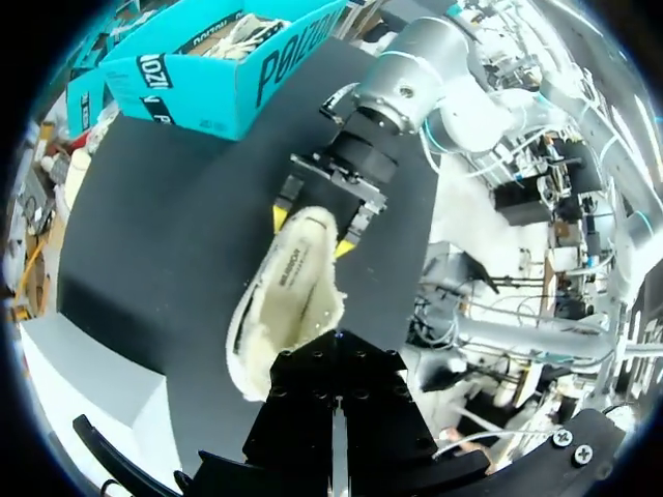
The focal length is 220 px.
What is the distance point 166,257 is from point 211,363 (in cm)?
16.3

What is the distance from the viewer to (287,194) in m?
0.255

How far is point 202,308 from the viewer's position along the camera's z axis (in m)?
0.252

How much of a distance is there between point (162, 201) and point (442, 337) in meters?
1.182

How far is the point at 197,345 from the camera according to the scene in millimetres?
242

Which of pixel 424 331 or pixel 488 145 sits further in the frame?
pixel 424 331

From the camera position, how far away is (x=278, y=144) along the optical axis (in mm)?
304

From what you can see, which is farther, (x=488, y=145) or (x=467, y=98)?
(x=488, y=145)

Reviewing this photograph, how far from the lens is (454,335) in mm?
949

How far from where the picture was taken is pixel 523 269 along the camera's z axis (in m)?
2.131

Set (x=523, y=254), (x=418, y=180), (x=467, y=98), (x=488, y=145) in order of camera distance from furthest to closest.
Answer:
1. (x=523, y=254)
2. (x=418, y=180)
3. (x=488, y=145)
4. (x=467, y=98)

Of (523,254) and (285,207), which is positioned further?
(523,254)

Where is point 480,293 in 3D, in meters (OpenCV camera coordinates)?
(0.907, 0.249, 1.167)

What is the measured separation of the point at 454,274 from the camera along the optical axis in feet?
3.455

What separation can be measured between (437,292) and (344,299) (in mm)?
877

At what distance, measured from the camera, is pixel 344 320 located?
33.0 cm

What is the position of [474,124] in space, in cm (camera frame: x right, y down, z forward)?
(20.5, -19.3, 23.6)

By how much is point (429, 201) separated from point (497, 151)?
5.361ft

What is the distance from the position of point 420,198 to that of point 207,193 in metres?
0.384

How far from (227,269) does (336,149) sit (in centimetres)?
20.6

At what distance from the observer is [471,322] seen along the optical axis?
93.6 centimetres

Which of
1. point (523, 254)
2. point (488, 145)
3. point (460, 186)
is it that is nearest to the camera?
point (488, 145)

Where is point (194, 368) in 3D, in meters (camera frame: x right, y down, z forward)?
(-0.206, 0.164, 0.235)
